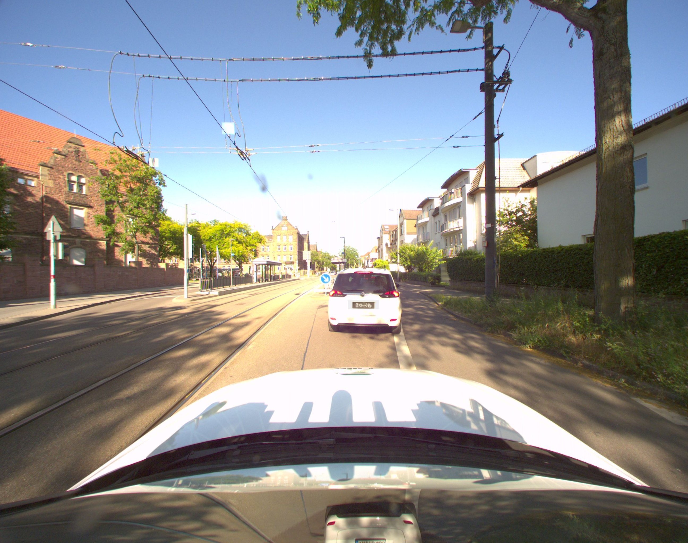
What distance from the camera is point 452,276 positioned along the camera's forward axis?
1861 cm

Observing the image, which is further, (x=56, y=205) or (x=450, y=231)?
(x=56, y=205)

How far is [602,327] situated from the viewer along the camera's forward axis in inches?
179

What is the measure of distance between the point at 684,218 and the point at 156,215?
145ft

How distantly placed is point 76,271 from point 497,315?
2626cm

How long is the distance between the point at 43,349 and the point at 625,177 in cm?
1188

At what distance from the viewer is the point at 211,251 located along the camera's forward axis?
5237 centimetres

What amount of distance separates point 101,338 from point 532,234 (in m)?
24.8

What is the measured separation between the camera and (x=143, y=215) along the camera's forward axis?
99.4ft

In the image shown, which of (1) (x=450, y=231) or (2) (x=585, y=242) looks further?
(1) (x=450, y=231)

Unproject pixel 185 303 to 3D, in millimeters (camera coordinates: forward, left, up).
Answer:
(13480, 8573, -1748)

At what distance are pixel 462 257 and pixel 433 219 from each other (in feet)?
60.7

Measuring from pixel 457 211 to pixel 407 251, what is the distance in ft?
28.9

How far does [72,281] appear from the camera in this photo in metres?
18.2

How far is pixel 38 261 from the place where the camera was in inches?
622

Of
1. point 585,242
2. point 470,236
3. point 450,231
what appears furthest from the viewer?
point 450,231

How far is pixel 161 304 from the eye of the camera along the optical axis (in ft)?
43.2

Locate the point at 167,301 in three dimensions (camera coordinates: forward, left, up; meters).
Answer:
(14.06, 9.89, -1.72)

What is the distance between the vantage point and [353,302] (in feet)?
19.6

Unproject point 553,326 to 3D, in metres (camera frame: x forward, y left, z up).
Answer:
(5.01, -3.98, -1.09)

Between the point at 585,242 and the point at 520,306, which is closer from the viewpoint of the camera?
the point at 520,306

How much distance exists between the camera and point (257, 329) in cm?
699

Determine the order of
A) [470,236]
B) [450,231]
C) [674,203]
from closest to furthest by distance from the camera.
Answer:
[674,203]
[470,236]
[450,231]
